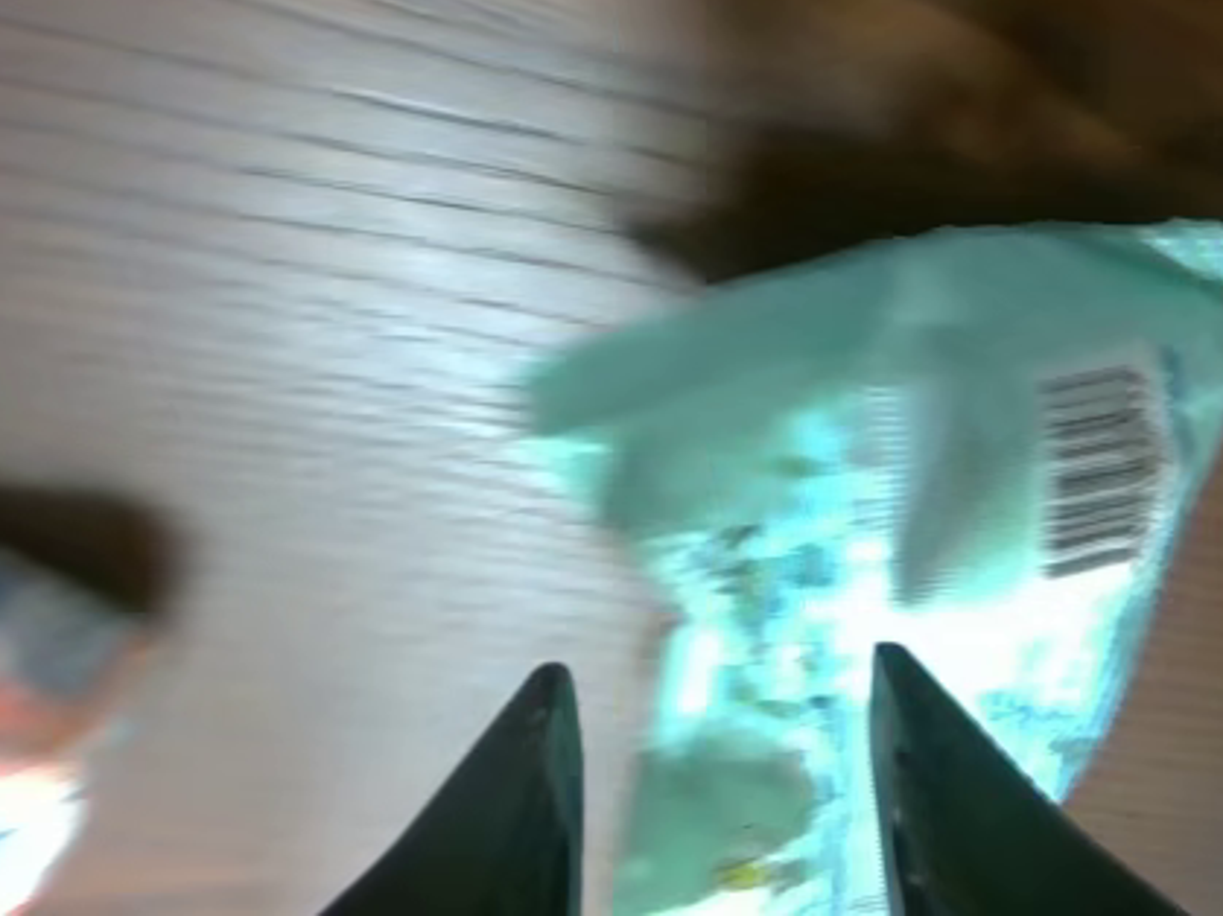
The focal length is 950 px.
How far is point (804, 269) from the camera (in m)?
0.11
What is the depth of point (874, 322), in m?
0.10
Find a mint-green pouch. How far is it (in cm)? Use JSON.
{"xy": [891, 450], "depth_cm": 9.7}
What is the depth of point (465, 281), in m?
0.11
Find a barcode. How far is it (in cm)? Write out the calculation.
Position in the image: (1104, 439)
Opposite edges: (1101, 369), (1108, 565)
Size in the image = sqrt((1108 - 1101)^2 + (565 - 369)^2) = 196 px
Actual size: about 2.1 cm
Distance = focal length * actual size / size in the image = 950 * 2.1 / 196 = 10.2 cm
